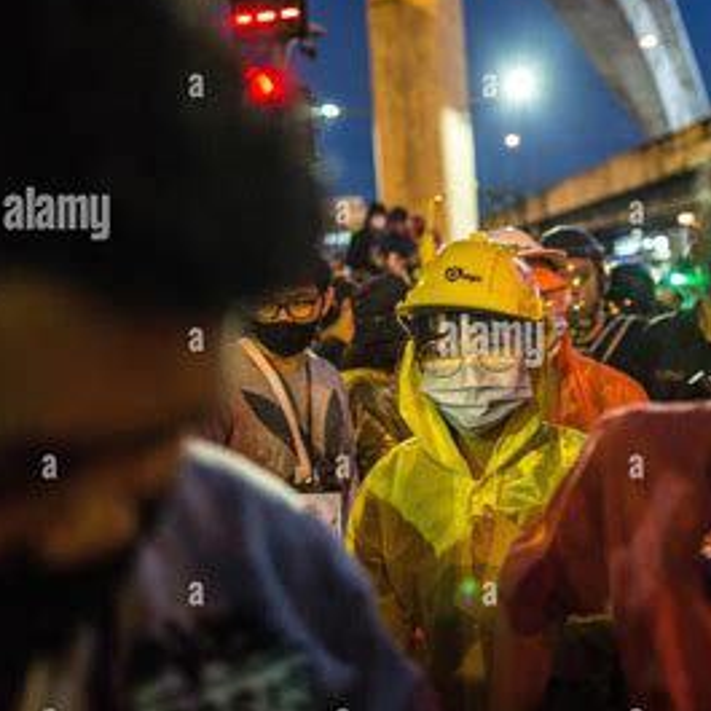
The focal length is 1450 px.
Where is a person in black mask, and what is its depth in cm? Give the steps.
Location: (293, 398)
Edge pixels: (293, 272), (336, 529)
Span in pixels = sqrt((336 - 293)^2 + (529 - 272)^2) = 261 px
Physical span: about 52.3 cm
Depth = focal length * physical span / span in pixels = 1450 * 52.3 / 261 = 290.6 cm
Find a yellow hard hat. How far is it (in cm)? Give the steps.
Location: (476, 283)
Edge pixels: (419, 280), (535, 285)
Span in pixels = sqrt((535 - 419)^2 + (285 - 280)^2) = 116 px
Physical span: about 20.4 cm
Depth = focal length * physical span / span in pixels = 1450 * 20.4 / 116 = 255.0 cm
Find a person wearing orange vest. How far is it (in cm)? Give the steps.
Location: (567, 360)
Edge pixels: (516, 229), (599, 417)
Span in pixels = sqrt((599 - 516)^2 + (417 - 229)^2) = 206 px
Physical span: about 43.2 cm
Depth = focal length * physical span / span in pixels = 1450 * 43.2 / 206 = 304.1 cm
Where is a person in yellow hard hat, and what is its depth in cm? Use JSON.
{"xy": [460, 468], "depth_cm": 257.2}
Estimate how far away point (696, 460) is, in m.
1.88
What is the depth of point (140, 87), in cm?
154.5
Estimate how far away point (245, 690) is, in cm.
172.4
